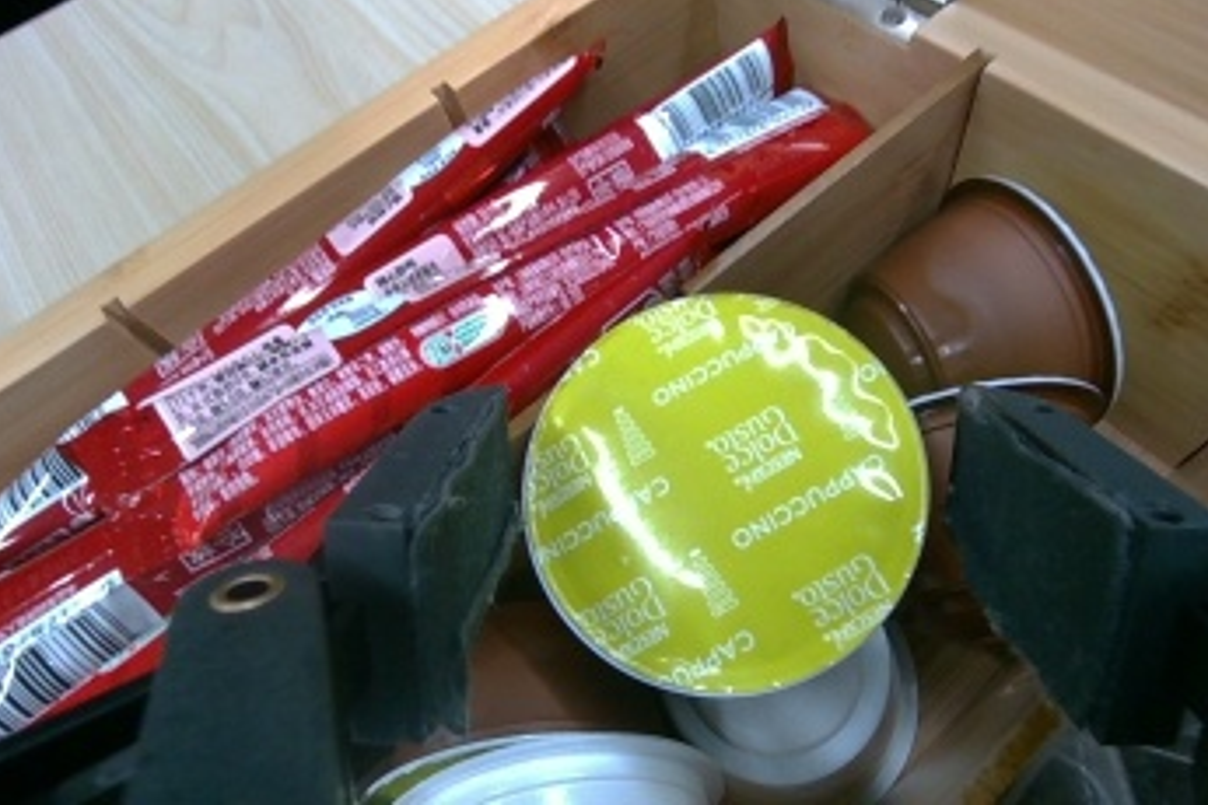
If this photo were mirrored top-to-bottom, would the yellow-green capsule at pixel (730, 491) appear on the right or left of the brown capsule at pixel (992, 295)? left
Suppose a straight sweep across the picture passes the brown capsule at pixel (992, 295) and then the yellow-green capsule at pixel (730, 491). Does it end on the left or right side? left
